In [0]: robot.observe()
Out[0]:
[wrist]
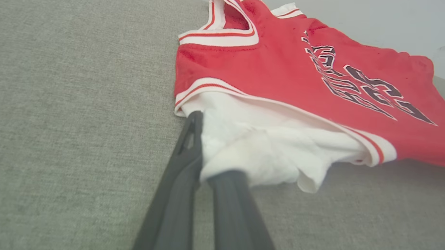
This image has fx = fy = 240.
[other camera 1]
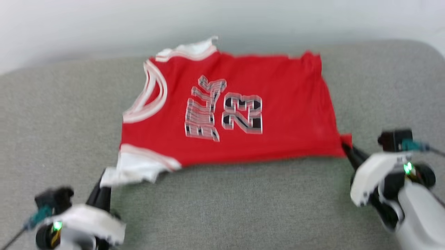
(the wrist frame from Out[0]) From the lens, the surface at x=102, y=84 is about 181 mm away.
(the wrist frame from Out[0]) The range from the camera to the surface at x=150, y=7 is 278 mm.
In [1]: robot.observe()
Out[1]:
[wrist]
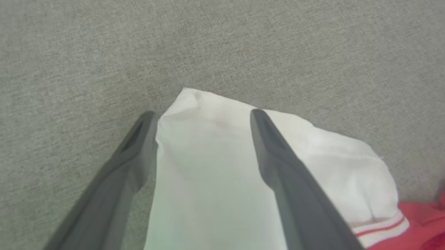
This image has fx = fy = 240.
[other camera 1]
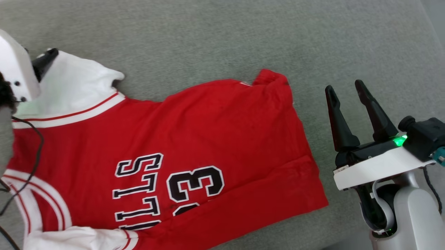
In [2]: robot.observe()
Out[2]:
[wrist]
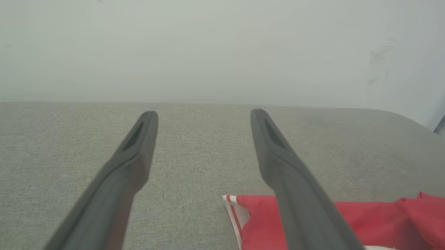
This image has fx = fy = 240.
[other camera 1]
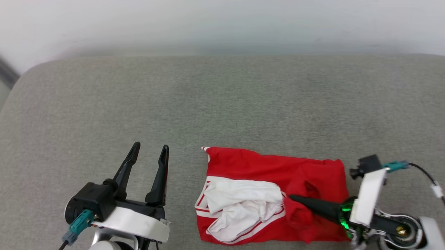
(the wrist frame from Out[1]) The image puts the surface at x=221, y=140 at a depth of 148 mm.
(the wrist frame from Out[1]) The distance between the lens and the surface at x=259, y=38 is 171 mm.
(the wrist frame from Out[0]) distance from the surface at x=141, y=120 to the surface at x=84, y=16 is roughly 145 mm
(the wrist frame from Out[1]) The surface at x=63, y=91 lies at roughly 142 mm from the camera.
